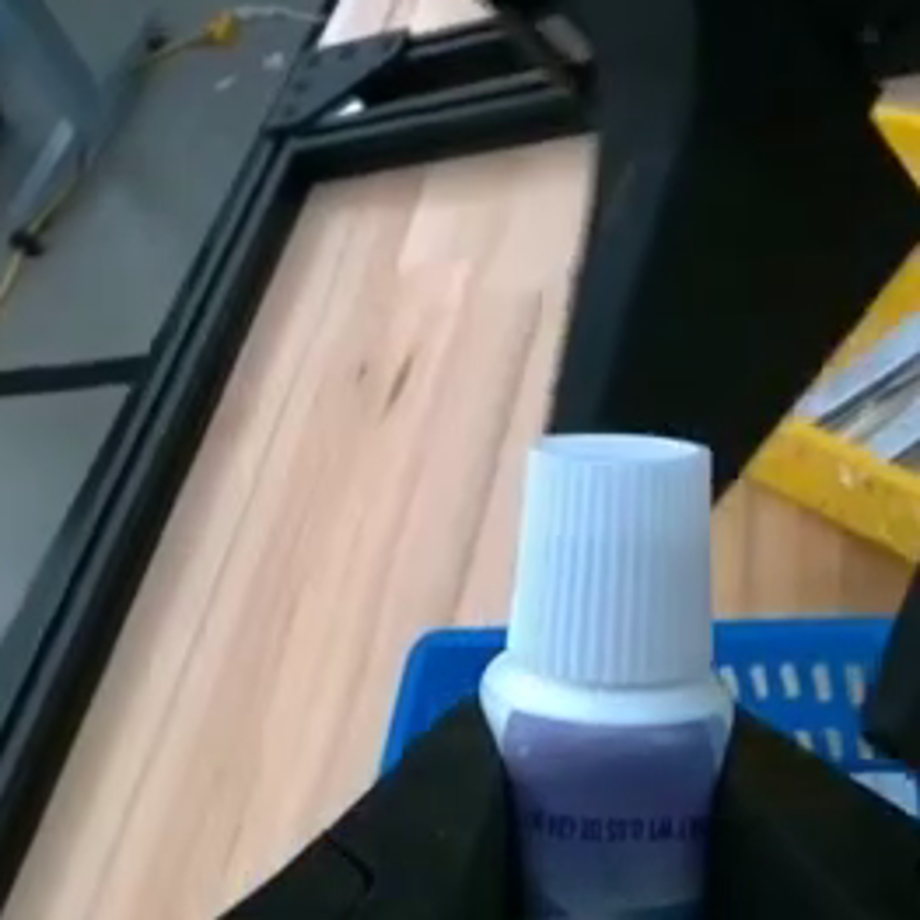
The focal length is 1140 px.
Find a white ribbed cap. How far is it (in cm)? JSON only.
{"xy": [613, 536], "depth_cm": 8.6}
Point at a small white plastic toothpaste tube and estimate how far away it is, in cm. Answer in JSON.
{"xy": [606, 694], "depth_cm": 8.6}
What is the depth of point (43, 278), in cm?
233.0
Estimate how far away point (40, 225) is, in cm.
243.7
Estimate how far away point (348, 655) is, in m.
0.362
